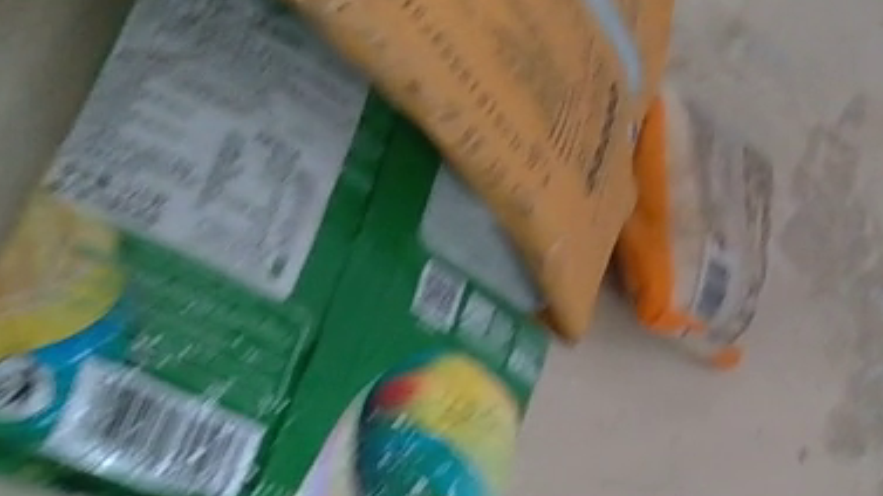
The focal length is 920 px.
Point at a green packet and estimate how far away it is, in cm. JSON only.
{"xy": [251, 321], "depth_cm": 17.9}
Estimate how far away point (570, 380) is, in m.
0.279
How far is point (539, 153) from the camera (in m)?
0.194
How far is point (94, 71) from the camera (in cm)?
18.7
